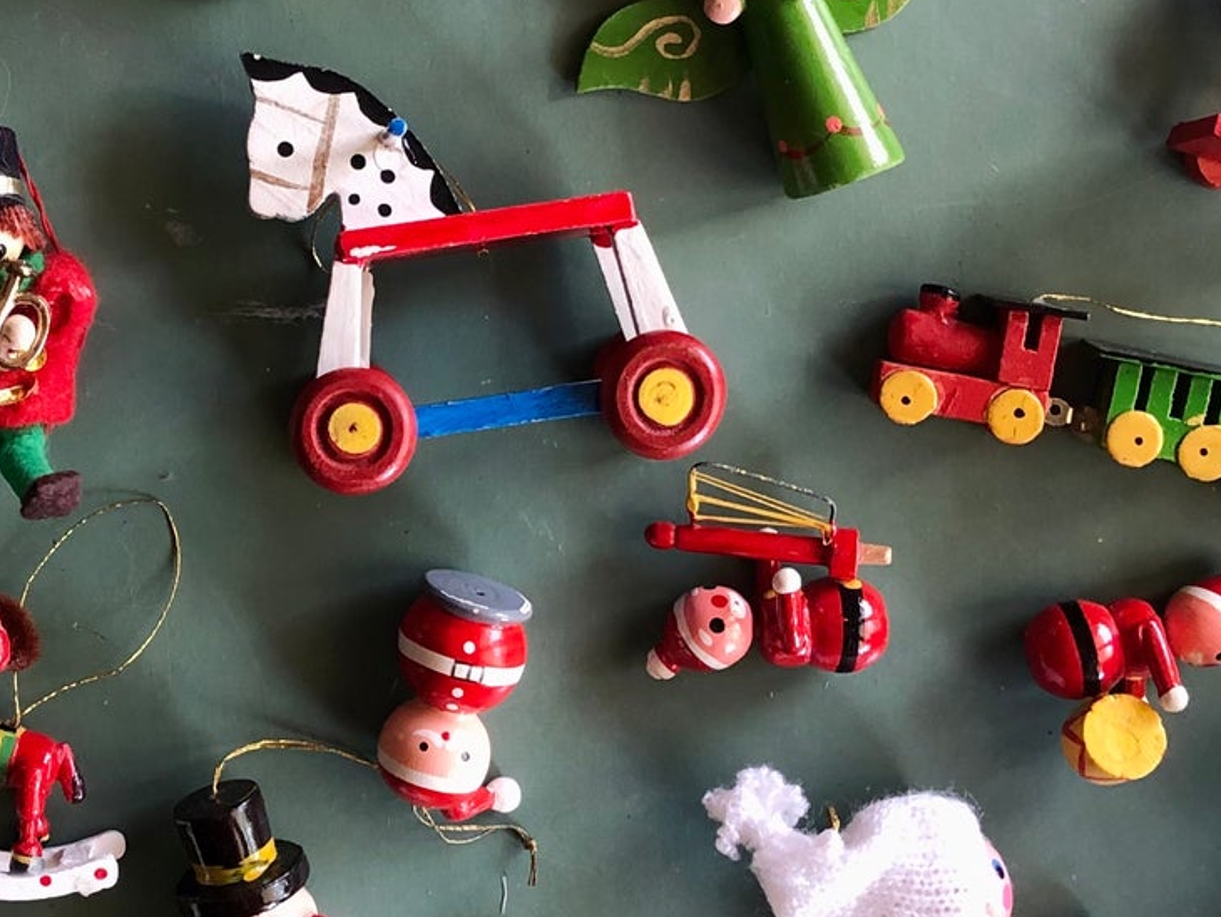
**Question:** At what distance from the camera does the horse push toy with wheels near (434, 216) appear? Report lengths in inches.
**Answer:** The depth is 17.2 in.

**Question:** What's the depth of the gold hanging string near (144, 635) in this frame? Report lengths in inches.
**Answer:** 17.8 in.

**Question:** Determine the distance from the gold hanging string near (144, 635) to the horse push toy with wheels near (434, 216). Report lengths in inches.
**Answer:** About 3.5 in, straight-line.

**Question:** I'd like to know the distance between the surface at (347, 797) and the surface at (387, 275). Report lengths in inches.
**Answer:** It's about 3.6 in.

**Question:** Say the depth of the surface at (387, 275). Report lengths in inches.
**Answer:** The depth is 17.8 in.

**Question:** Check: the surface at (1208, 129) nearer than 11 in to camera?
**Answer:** no

